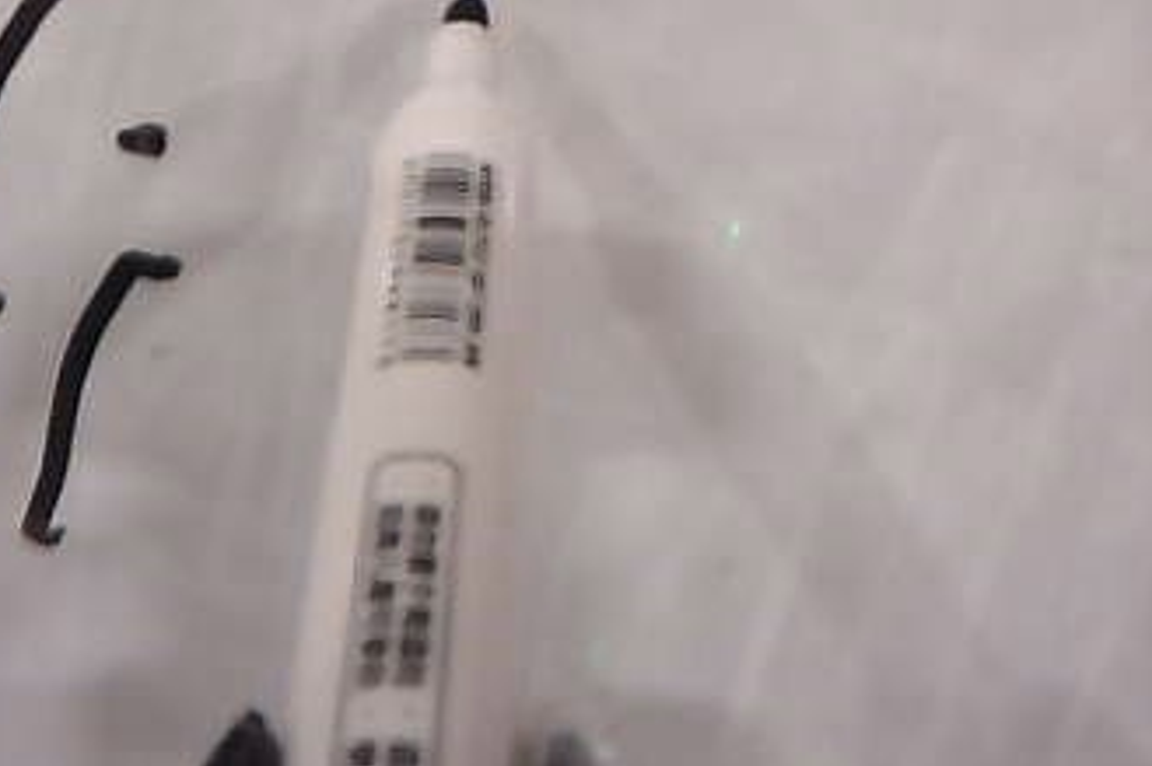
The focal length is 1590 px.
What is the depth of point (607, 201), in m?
0.179
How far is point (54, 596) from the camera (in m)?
0.202
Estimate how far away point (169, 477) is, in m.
0.195
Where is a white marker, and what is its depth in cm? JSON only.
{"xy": [400, 732], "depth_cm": 9.2}
